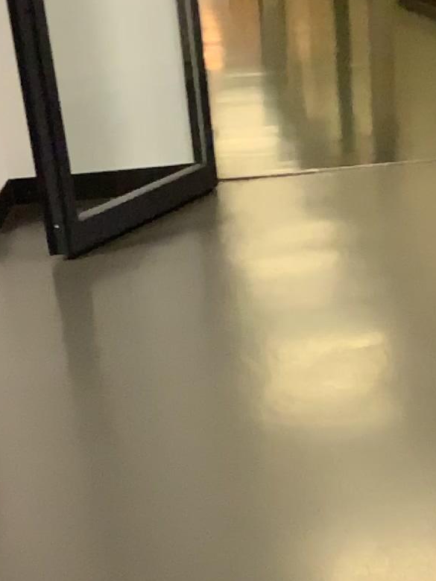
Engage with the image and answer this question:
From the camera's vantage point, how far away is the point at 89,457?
226cm

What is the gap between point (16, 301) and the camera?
3285 mm

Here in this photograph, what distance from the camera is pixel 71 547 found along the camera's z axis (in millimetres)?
1920

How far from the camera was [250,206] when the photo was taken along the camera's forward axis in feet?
13.3

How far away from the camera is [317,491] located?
203 centimetres

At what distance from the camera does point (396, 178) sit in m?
4.29

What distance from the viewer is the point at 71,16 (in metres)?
4.27

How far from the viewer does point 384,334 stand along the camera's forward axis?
2.76 m

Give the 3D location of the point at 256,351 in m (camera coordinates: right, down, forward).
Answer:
(0.09, 0.14, 2.73)

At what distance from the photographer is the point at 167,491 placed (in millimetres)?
2084
